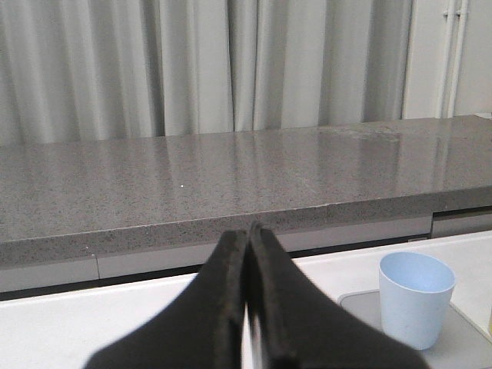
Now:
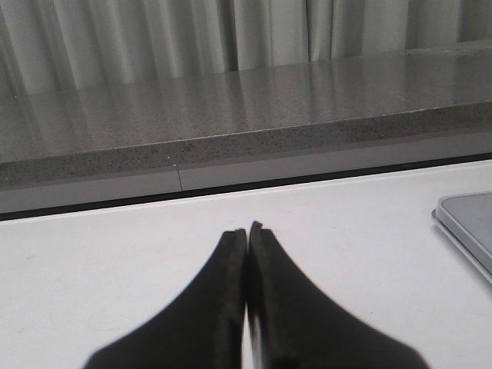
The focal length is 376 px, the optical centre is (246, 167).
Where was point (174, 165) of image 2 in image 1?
[93, 255]
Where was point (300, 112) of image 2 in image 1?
[221, 199]
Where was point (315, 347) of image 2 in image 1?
on the gripper
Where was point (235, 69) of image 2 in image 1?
[162, 134]
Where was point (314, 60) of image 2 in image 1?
[238, 130]
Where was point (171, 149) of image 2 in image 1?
[90, 239]
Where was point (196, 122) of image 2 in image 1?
[119, 206]
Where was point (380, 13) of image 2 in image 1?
[297, 93]
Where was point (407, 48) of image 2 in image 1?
[319, 123]
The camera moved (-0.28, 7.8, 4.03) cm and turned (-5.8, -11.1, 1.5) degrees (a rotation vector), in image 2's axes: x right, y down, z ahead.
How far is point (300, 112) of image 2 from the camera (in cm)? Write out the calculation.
Same point in image 1: (221, 199)
Lens distortion: small
With the camera's turn undone = (221, 199) rotated by (5.8, 11.1, -1.5) degrees = (295, 161)
Shift in y = 161 - 112 = 49 px
Pixels from centre = 161 - 167 = -6 px
Depth = (focal length · move down - pixels from centre · move ahead) / shift = (376 · 7.8 - (-6) · 4.03) / 49 = (2932.8 - (-24.18)) / 49 = 2956.98 / 49 = 60.3 cm
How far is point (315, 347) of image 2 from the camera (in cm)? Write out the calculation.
Same point in image 1: it moves with the camera, so can't triangulate
Depth by eye ≈ 6.0 cm
